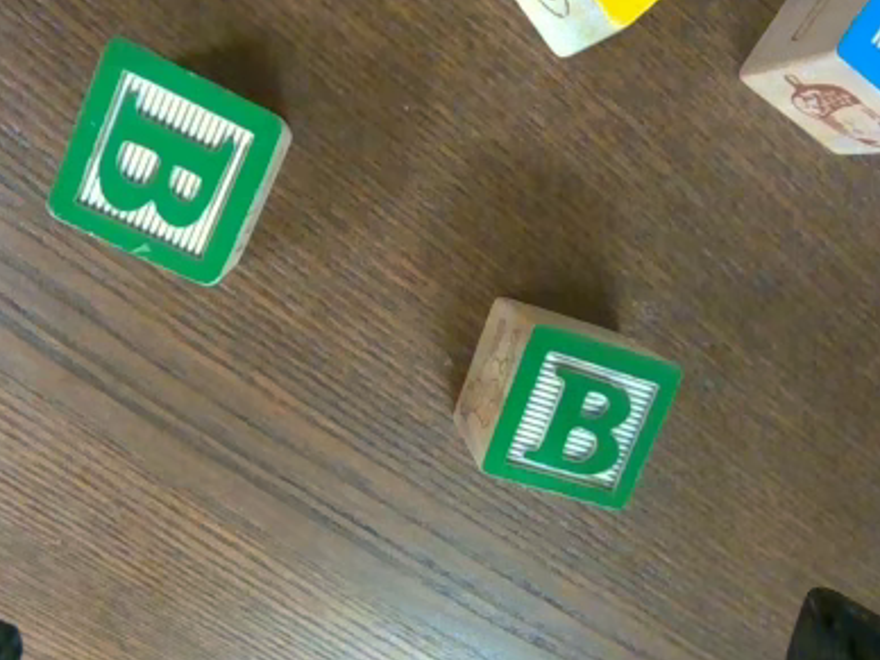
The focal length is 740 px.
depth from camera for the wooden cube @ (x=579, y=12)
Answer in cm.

It's about 12.6 centimeters away.

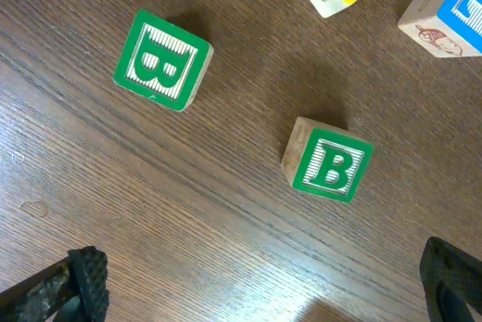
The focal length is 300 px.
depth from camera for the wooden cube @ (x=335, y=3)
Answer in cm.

It's about 12.4 centimeters away.

